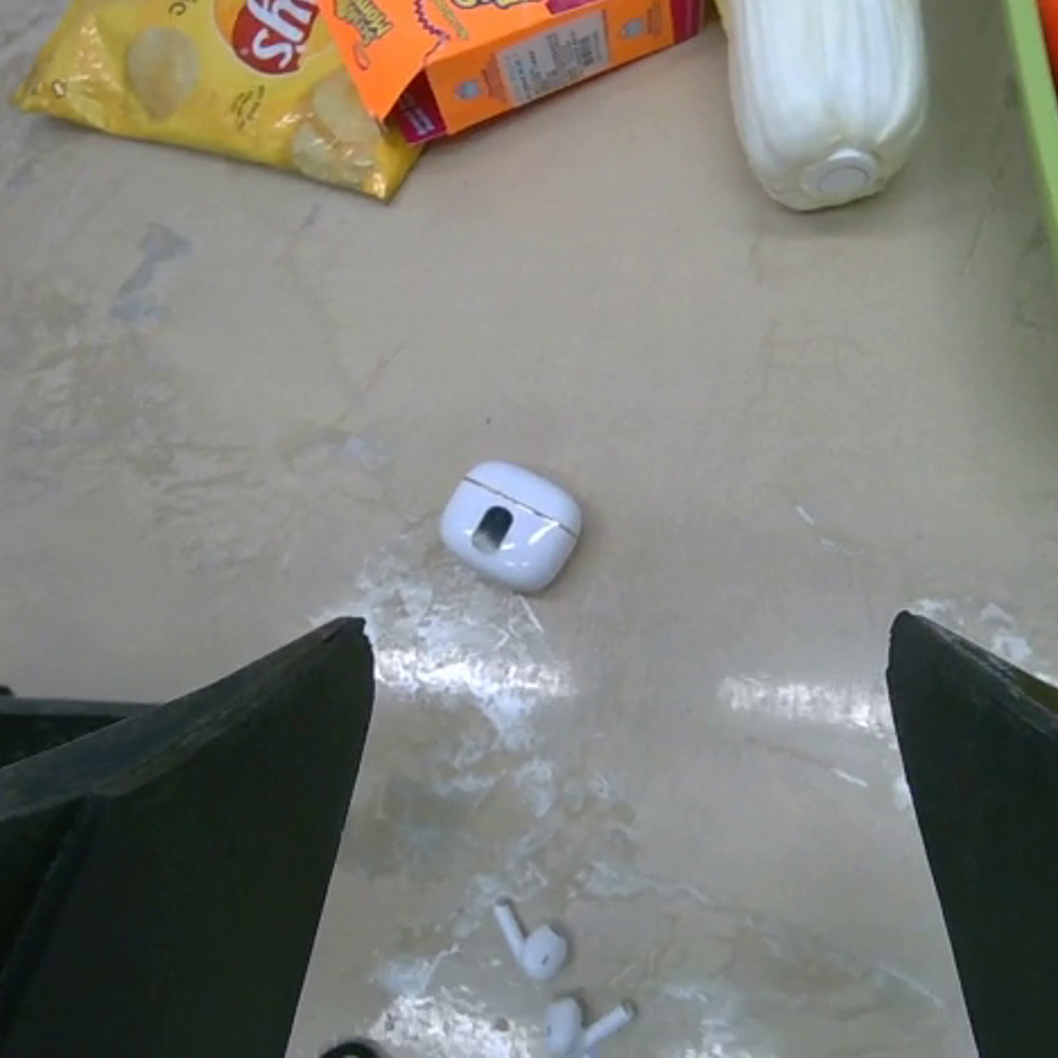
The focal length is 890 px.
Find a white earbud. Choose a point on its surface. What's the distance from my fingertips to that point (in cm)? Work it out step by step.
Where the fingertips would meet: pixel (626, 636), depth ~ 14.9 cm
White earbud: pixel (609, 1025), depth ~ 30.1 cm
Forward = object depth - fingertip depth = 30.1 - 14.9 = 15.2 cm
Right of the fingertips ~ -0.7 cm
Down from the fingertips ~ 15.1 cm
Total distance = sqrt(forward**2 + right**2 + down**2) = sqrt(15.2**2 + (-0.7)**2 + 15.1**2) = 21.4 cm
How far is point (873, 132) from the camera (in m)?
0.33
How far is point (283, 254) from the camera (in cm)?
43.2
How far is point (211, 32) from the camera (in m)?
0.45
